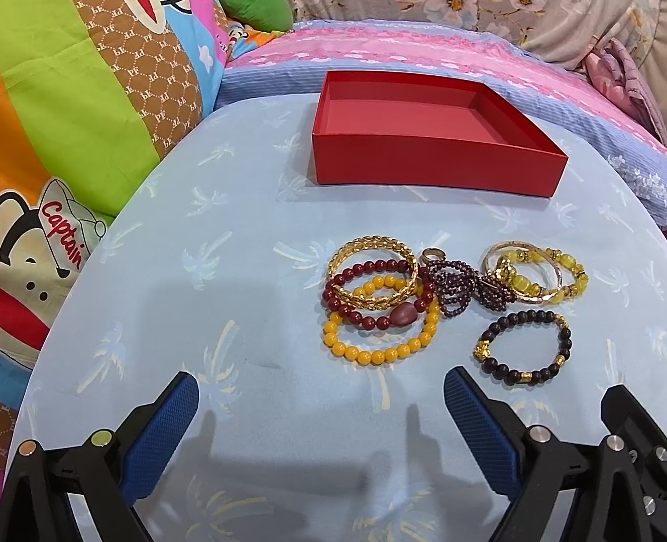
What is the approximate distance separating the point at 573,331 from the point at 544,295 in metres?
0.035

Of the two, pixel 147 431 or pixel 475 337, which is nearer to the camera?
pixel 147 431

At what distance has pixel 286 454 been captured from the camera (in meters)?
0.130

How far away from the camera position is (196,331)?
0.576ft

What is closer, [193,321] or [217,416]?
[217,416]

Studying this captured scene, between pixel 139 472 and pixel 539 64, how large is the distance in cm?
139.5

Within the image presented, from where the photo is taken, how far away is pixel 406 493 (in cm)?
11.5

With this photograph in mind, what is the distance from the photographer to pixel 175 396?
0.089m

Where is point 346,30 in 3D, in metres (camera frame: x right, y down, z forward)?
(0.054, -0.773, 0.773)

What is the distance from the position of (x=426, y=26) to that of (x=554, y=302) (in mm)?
1205

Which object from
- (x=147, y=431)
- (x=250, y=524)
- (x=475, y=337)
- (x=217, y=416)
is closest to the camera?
(x=147, y=431)

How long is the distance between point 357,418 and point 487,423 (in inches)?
3.12

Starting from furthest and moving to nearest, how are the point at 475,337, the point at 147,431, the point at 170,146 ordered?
the point at 170,146, the point at 475,337, the point at 147,431

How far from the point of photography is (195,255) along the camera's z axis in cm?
21.8

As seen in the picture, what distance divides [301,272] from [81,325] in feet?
0.585

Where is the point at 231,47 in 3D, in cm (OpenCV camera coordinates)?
(-22.1, -50.9, 53.7)

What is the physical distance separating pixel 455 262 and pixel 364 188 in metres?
0.108

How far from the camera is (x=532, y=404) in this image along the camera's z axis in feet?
0.451

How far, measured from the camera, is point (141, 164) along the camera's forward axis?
308 millimetres

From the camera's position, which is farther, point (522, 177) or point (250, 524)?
point (522, 177)

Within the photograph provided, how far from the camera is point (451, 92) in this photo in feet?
1.270

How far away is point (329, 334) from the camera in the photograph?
0.169m

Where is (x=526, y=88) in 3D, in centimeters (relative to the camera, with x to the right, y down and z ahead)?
(38.8, -36.5, 44.7)
